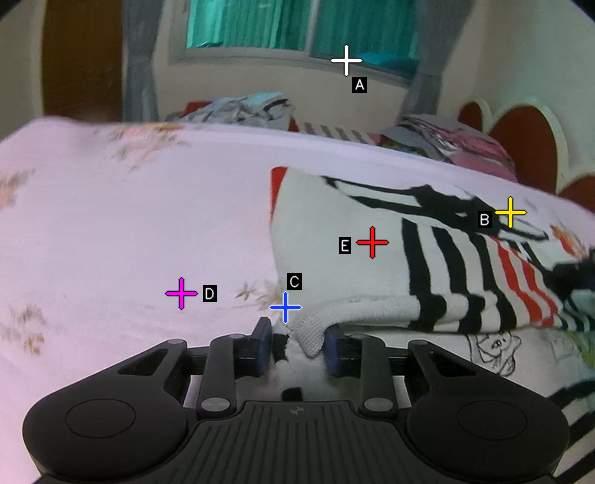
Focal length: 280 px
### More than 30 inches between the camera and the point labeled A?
Yes

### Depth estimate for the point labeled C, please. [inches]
6.3

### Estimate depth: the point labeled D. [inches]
6.4

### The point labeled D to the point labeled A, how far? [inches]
70.9

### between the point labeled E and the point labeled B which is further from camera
point labeled B

